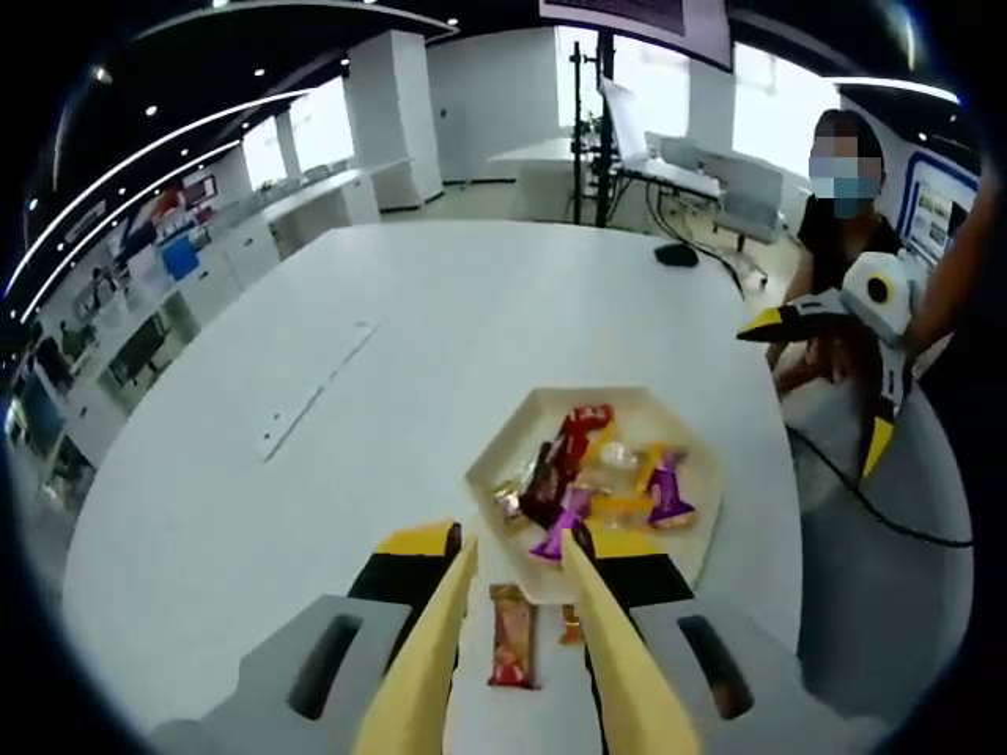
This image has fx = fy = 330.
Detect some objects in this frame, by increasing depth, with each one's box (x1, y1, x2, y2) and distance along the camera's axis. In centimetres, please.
- red candy bar: [488, 585, 535, 689], 17.9 cm
- orange wrapped candy: [559, 604, 584, 645], 18.2 cm
- purple wrapped candy: [648, 451, 695, 528], 23.3 cm
- purple wrapped candy: [530, 486, 592, 562], 24.4 cm
- red candy bar: [552, 417, 588, 478], 27.3 cm
- red candy bar: [573, 404, 614, 433], 30.2 cm
- hexagonal beige tray: [466, 387, 724, 604], 31.1 cm
- black computer mouse: [655, 242, 699, 267], 57.1 cm
- gray office chair: [711, 159, 784, 288], 184.5 cm
- gray office chair: [511, 162, 573, 223], 200.8 cm
- gray office chair: [659, 137, 702, 171], 307.2 cm
- gray office chair: [304, 165, 332, 184], 310.3 cm

